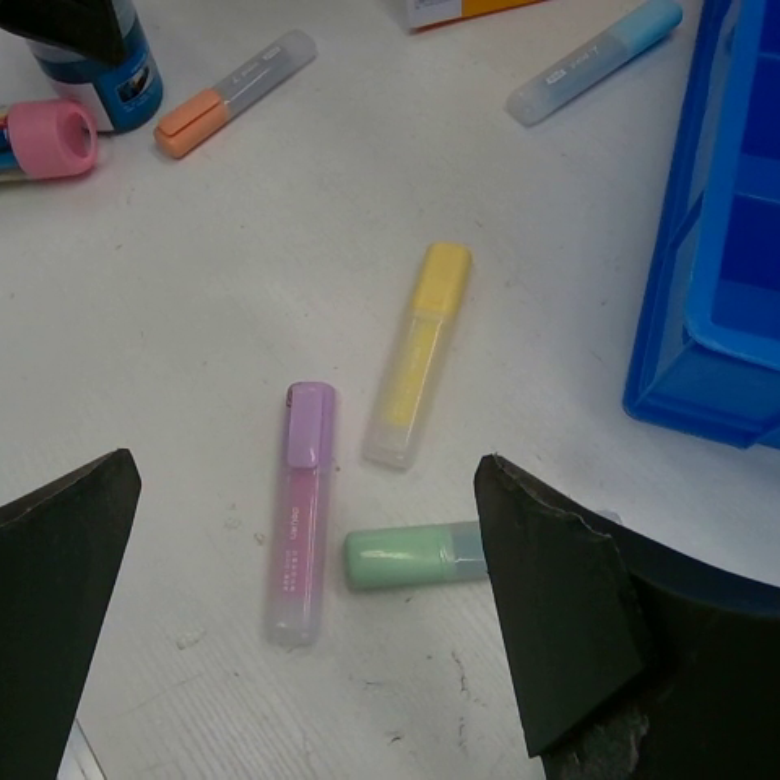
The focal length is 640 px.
From which side should air be blown at the blue plastic compartment tray seen at column 741, row 361 to move it toward the photo's middle, left or right?
=> Right
Which way do you tap the green highlighter seen at column 423, row 553, right or left in this view, to open the gap between it and the purple highlighter seen at column 301, row 535?
=> Right
